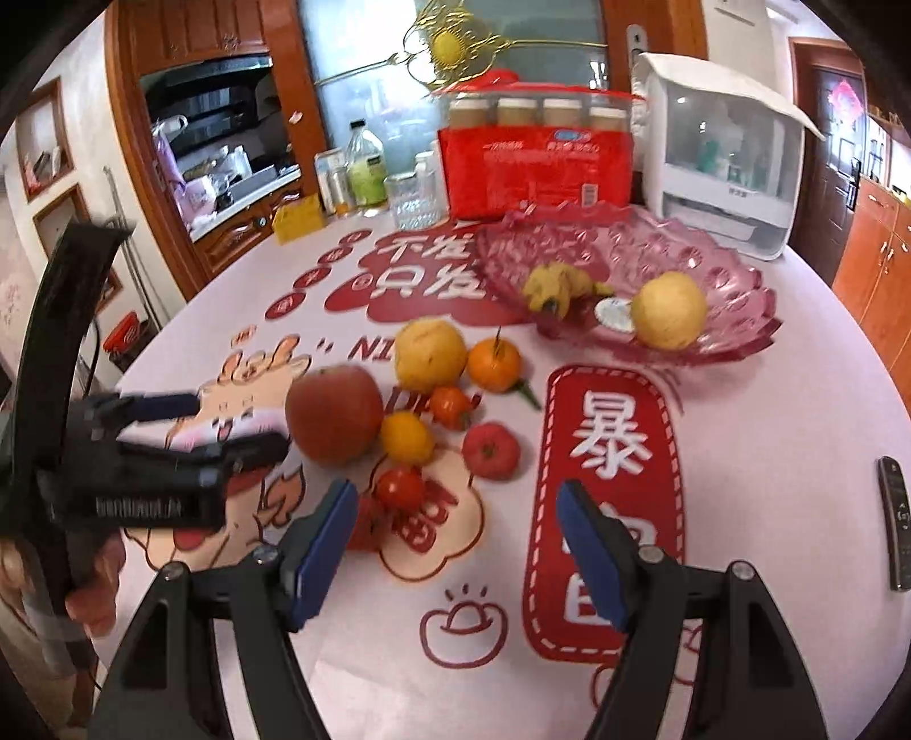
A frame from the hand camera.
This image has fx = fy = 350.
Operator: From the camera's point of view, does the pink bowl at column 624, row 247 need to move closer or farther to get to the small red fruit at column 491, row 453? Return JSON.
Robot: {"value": "closer"}
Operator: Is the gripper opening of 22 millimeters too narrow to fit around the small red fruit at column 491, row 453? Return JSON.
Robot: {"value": true}
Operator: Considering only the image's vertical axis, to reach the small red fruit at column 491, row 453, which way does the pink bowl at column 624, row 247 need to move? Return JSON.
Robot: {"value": "down"}
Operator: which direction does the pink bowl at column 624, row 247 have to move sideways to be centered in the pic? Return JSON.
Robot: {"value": "left"}
